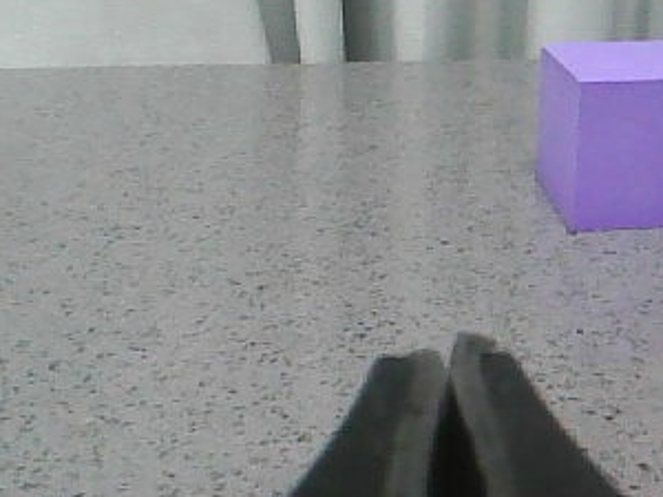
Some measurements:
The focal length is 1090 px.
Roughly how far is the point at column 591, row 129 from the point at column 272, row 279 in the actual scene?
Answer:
5.0 inches.
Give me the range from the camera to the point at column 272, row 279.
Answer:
15.1 inches.
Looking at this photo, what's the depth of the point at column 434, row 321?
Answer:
13.8 inches.
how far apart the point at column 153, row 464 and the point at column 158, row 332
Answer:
2.8 inches.
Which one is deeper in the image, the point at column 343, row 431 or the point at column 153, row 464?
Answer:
The point at column 153, row 464.
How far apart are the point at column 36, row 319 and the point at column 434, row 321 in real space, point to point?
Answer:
5.0 inches.
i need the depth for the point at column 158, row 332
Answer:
13.9 inches.
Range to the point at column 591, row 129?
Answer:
15.5 inches.
